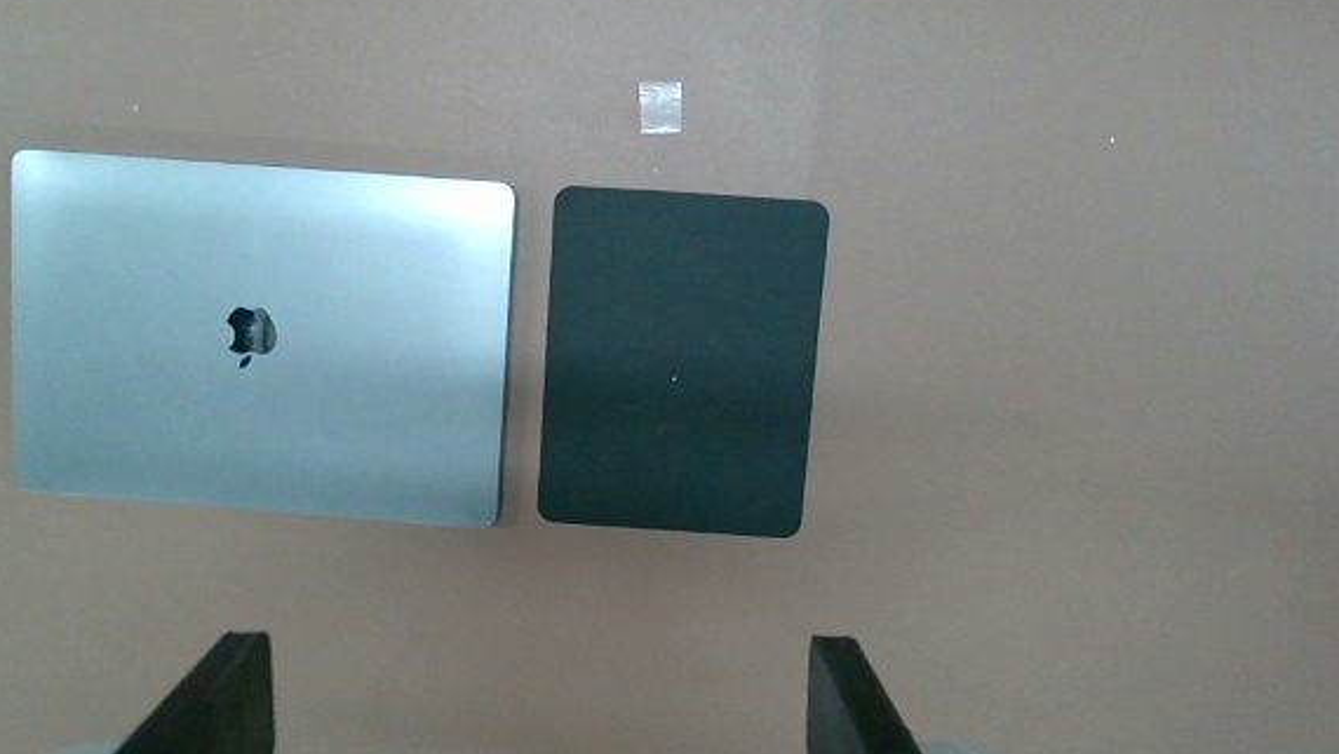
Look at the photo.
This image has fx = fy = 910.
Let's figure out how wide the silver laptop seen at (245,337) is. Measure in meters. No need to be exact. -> Close to 0.21 meters.
